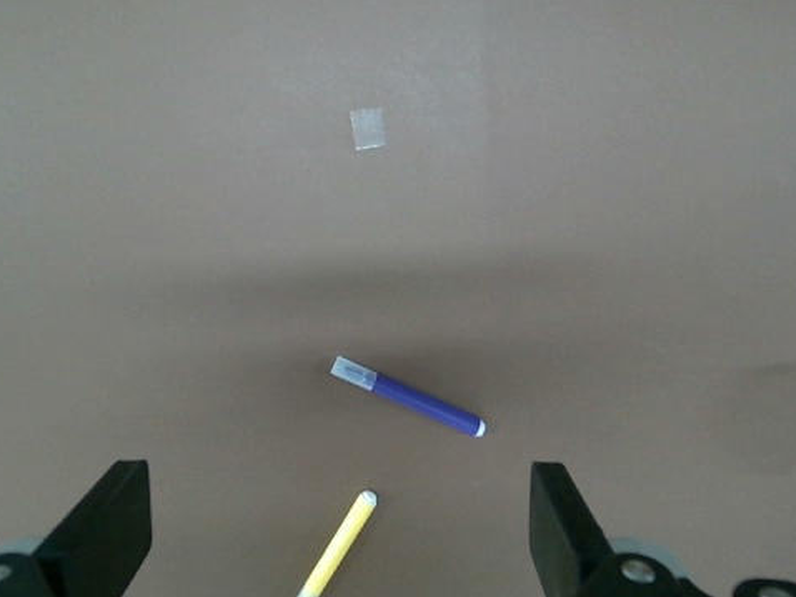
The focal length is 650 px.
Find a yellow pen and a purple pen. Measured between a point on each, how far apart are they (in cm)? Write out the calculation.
Yellow pen: pixel (363, 507), depth ≈ 52.0 cm
Purple pen: pixel (345, 367), depth ≈ 51.6 cm
Gap in the image plane ≈ 11.5 cm
Depth gap = 52.0 − 51.6 = 0.4 cm
Distance = √(gap in the image plane² + depth gap²) = √(11.5² + 0.4²) = 11.5 cm
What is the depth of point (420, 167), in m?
0.505
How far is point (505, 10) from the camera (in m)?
0.492
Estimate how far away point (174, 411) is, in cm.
52.7
